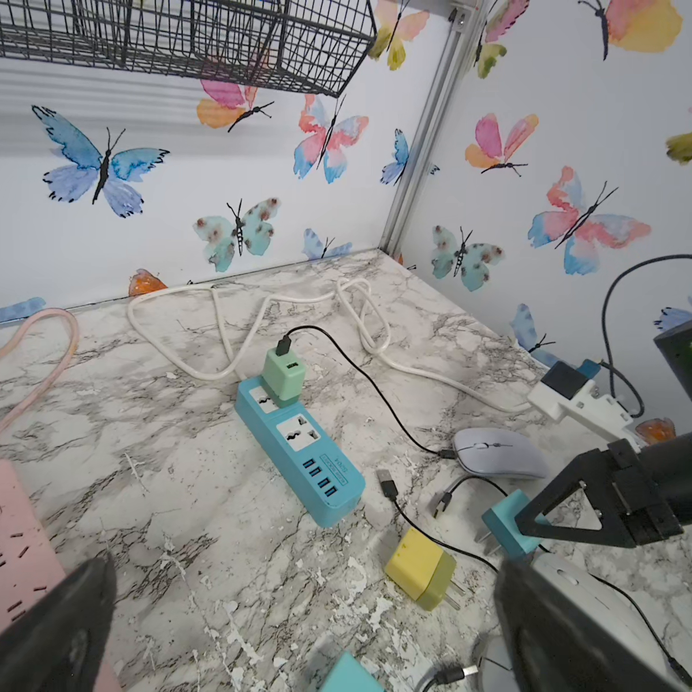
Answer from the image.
the blue power strip physical width (m): 0.057
approx. length of the blue power strip (m): 0.158
